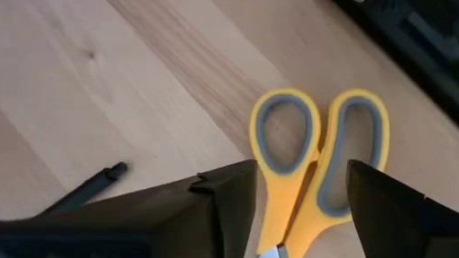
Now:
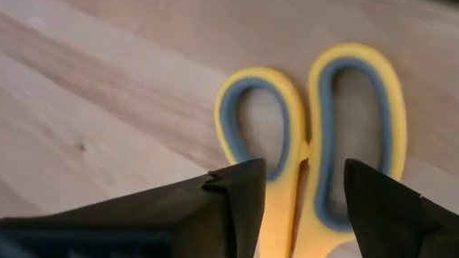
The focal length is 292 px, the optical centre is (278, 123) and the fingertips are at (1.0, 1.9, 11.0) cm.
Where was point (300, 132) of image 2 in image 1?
[316, 141]
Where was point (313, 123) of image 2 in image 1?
[325, 138]
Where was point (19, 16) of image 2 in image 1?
out of view
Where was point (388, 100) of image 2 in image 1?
[381, 133]
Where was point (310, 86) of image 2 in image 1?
[332, 113]
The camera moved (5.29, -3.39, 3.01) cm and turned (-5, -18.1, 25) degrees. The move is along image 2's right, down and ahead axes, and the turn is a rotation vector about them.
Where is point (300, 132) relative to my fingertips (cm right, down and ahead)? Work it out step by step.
In image 1: (316, 141)
Lens distortion: small
Without the rotation = (316, 141) rotated by (5, 18.1, -25) degrees = (413, 76)
Shift in x = 413 - 300 = 113 px
Pixels from centre = 413 - 278 = 135 px
Depth = (focal length * move right - pixels from centre * move ahead) / shift = (292 * 5.29 - 135 * 3.01) / 113 = (1544.68 - 406.35) / 113 = 1138.33 / 113 = 10.1 cm
Right of the camera = (x - centre x) * depth / focal length = (300 - 278) * 10.1 / 292 = 0.8 cm
Down from the camera = (y - centre y) * depth / focal length = (132 - 123) * 10.1 / 292 = 0.3 cm
From the fingertips = (right, down, depth) - fingertips = (0.8, 0.3, 10.1) - (1.0, 1.9, 11.0) = (-0.2, -1.6, -0.9) cm
Is that point where the fingertips would close? no
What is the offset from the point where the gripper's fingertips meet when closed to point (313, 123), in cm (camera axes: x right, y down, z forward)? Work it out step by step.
In image 1: (325, 138)
Lens distortion: small
Without the rotation = (325, 138) rotated by (5, 18.1, -25) degrees = (422, 68)
Shift in x = 422 - 313 = 109 px
Pixels from centre = 422 - 278 = 144 px
Depth = (focal length * move right - pixels from centre * move ahead) / shift = (292 * 5.29 - 144 * 3.01) / 109 = (1544.68 - 433.44) / 109 = 1111.24 / 109 = 10.2 cm
Right of the camera = (x - centre x) * depth / focal length = (313 - 278) * 10.2 / 292 = 1.2 cm
Down from the camera = (y - centre y) * depth / focal length = (123 - 123) * 10.2 / 292 = 0.0 cm
From the fingertips = (right, down, depth) - fingertips = (1.2, 0.0, 10.2) - (1.0, 1.9, 11.0) = (0.2, -1.9, -0.8) cm
Is that point where the fingertips would close? no
